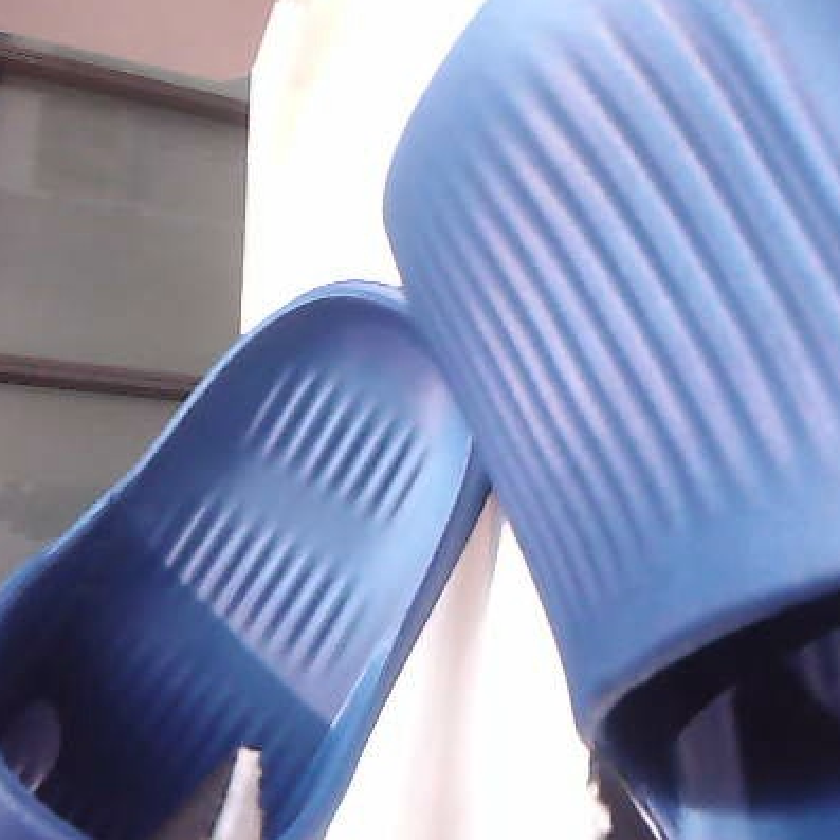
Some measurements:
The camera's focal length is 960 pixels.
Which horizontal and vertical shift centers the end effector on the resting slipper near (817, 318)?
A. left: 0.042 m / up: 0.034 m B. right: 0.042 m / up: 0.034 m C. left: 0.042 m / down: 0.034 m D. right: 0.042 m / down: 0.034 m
B.
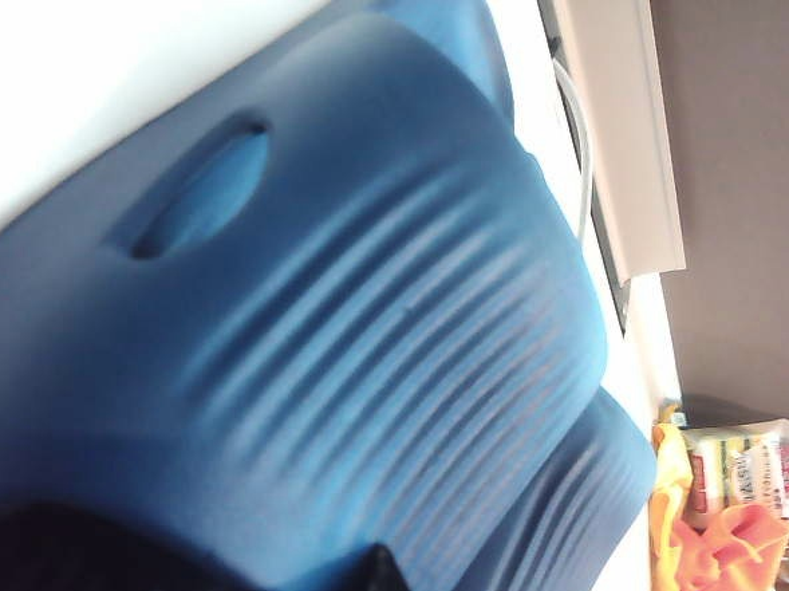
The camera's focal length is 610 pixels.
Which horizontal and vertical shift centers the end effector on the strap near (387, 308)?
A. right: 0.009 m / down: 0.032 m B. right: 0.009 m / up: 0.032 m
B.
